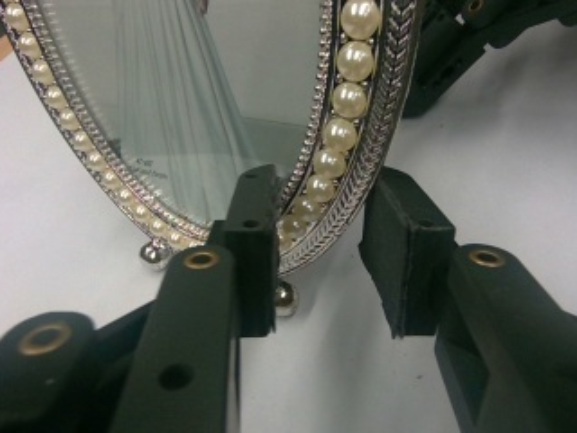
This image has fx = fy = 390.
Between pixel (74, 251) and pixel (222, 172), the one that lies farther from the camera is pixel (74, 251).
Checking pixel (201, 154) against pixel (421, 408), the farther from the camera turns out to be pixel (201, 154).
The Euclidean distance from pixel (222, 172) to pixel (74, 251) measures 0.088 m.
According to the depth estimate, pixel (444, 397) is 0.110 m from the camera.
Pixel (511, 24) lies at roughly 0.126 m from the camera.
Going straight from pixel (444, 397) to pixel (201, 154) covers 0.108 m.
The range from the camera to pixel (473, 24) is 0.129 m.
